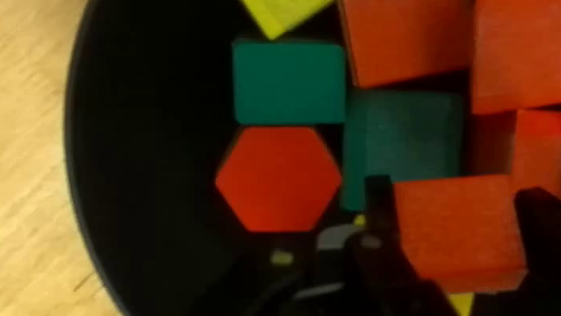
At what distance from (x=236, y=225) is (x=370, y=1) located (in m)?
0.09

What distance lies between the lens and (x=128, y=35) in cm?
16.1

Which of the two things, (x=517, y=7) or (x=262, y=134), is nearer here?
(x=517, y=7)

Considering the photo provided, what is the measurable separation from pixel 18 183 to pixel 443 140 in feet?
0.51

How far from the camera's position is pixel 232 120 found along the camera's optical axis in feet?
0.69

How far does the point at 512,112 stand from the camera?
163 millimetres

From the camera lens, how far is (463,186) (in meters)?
0.15

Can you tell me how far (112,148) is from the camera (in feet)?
0.54

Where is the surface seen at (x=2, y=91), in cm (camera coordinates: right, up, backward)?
(-9.7, 2.3, -22.3)

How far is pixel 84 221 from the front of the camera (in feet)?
0.51

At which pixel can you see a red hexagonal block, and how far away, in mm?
(278, 180), 181 mm

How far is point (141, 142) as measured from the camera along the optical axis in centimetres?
17.6

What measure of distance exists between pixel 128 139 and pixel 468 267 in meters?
0.10

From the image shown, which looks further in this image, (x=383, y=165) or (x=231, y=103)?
(x=231, y=103)

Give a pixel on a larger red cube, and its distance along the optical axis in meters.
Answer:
[553, 30], 0.150 meters

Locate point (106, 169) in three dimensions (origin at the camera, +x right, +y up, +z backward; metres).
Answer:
(-0.046, -0.003, -0.164)

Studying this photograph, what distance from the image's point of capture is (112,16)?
15.3 cm

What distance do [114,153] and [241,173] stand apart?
0.119ft

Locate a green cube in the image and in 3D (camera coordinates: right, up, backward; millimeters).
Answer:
(405, 134), at (39, 7, -179)

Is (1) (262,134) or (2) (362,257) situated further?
(1) (262,134)
